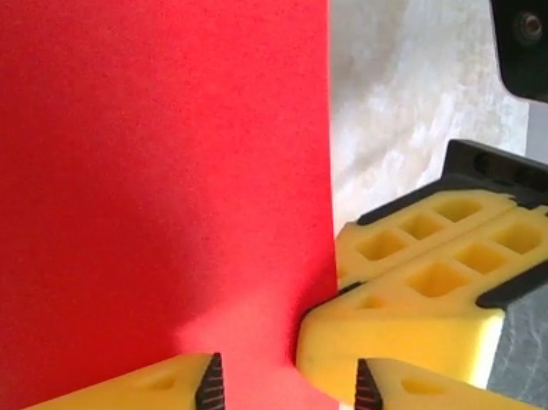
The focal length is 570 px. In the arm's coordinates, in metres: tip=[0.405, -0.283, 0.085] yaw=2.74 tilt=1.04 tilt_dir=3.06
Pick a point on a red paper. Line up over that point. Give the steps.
Red paper: pixel (85, 12)
Where the gripper would land: (213, 356)
Offset right in the picture ~ -0.016 m
Offset up in the picture ~ 0.059 m
Picture right, in the arm's axes = (cos(yaw), sin(yaw)) = (cos(2.74), sin(2.74)) = (-0.920, 0.391)
Picture up, in the arm's axes = (-sin(yaw), cos(yaw)) = (-0.391, -0.920)
Move = offset right * picture right + offset up * picture up = -0.016 * (-0.920, 0.391) + 0.059 * (-0.391, -0.920) = (-0.008, -0.061) m
Goal = tip + move = (0.405, -0.283) + (-0.008, -0.061) = (0.397, -0.344) m
Distance to move = sqrt((-0.008)**2 + (-0.061)**2) = 0.062 m
Lined up before moving (within 0.02 m)? 0.062 >= 0.02, so no
